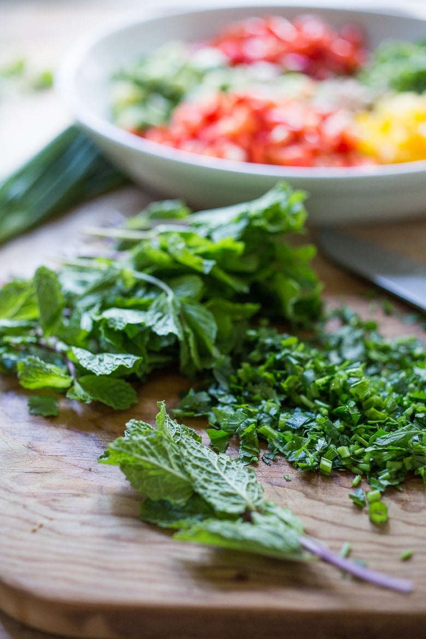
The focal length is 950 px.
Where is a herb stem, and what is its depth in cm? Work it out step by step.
Location: (355, 567)
Edges: (300, 540), (410, 591)
Span in pixels = sqrt((410 - 300)^2 + (591 - 540)^2) = 121 px
Real span ≈ 3.2 cm
Depth = focal length * real span / span in pixels = 950 * 3.2 / 121 = 25.1 cm
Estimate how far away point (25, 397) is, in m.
0.309
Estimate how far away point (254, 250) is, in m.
0.336
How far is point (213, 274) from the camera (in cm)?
32.4
